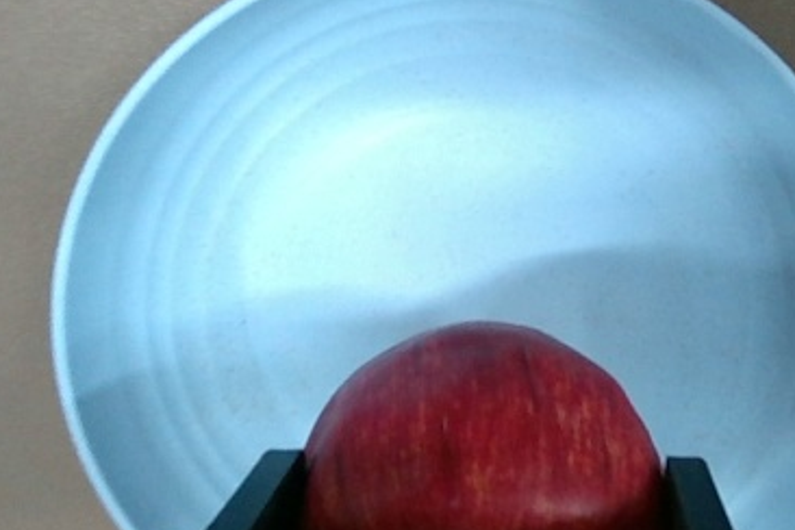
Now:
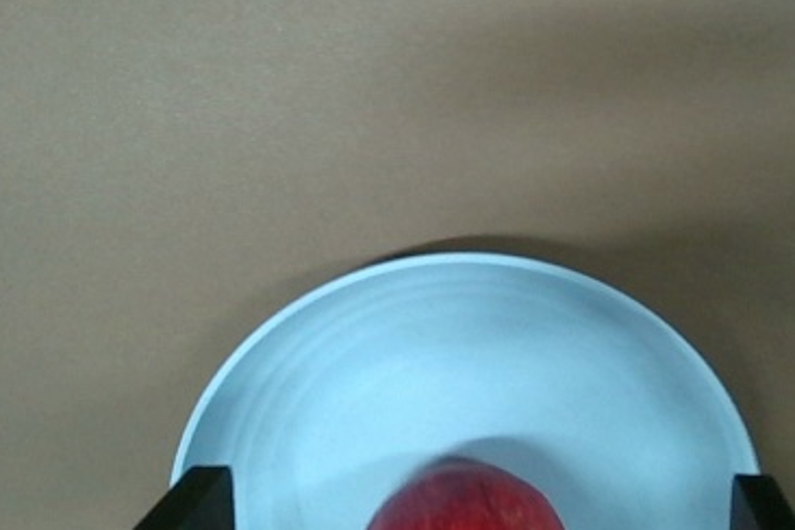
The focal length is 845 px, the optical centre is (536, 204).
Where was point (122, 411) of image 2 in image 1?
[4, 175]
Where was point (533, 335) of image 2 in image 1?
[583, 90]
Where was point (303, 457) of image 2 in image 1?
[252, 251]
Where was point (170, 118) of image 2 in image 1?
out of view
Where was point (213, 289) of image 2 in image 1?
[133, 4]
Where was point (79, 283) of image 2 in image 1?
out of view
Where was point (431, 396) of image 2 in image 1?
[433, 174]
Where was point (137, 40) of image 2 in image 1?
out of view
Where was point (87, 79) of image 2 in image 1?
out of view
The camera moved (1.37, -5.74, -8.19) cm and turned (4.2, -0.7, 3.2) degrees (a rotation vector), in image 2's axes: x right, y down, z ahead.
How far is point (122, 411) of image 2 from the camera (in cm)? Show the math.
Match in image 1: (4, 175)
Lens distortion: small
Without the rotation = (4, 175) rotated by (-4.2, 0.7, -3.2) degrees = (18, 266)
Shift in y = 266 - 411 = -145 px
Pixels from centre = 266 - 204 = 62 px
Depth = (focal length * move down - pixels from centre * move ahead) / shift = (845 * (-5.74) - 62 * (-8.19)) / (-145) = (-4850.3 - (-507.78)) / (-145) = -4342.52 / (-145) = 29.9 cm
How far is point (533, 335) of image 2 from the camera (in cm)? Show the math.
Match in image 1: (583, 90)
Lens distortion: small
Without the rotation = (583, 90) rotated by (-4.2, 0.7, -3.2) degrees = (588, 150)
Shift in y = 150 - 335 = -185 px
Pixels from centre = 150 - 204 = -54 px
Depth = (focal length * move down - pixels from centre * move ahead) / shift = (845 * (-5.74) - (-54) * (-8.19)) / (-185) = (-4850.3 - 442.26) / (-185) = -5292.56 / (-185) = 28.6 cm
